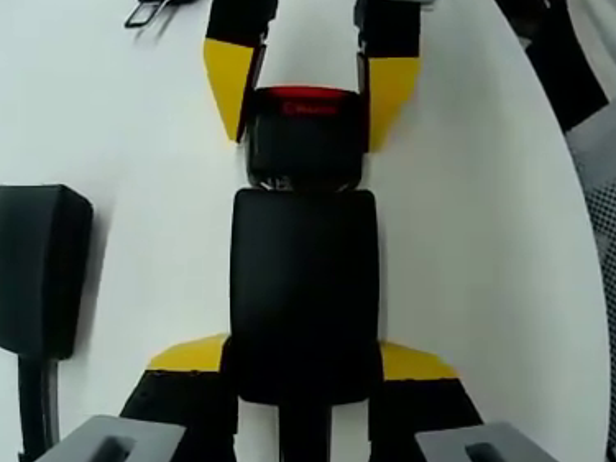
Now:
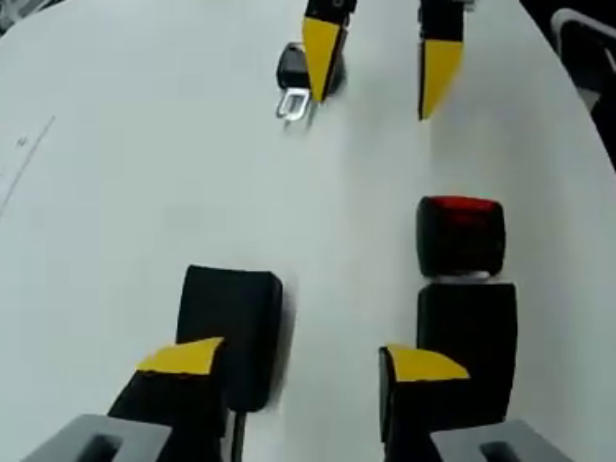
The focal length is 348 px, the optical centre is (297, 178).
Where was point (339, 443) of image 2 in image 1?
hidden
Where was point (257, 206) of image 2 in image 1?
[89, 121]
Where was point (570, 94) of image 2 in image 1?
[488, 7]
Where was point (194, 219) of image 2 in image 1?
[31, 142]
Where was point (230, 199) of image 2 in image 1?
[66, 118]
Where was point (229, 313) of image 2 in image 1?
[24, 233]
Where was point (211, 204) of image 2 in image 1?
[48, 125]
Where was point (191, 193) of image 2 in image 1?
[34, 116]
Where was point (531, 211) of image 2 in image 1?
[425, 118]
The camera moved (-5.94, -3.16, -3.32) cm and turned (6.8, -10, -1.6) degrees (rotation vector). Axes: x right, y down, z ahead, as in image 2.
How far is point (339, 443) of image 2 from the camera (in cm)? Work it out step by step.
In image 1: hidden, so can't triangulate
Depth ~ 13.7 cm
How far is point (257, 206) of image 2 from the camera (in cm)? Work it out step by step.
In image 1: (89, 121)
Lens distortion: too large to triangulate
Depth ~ 22.4 cm
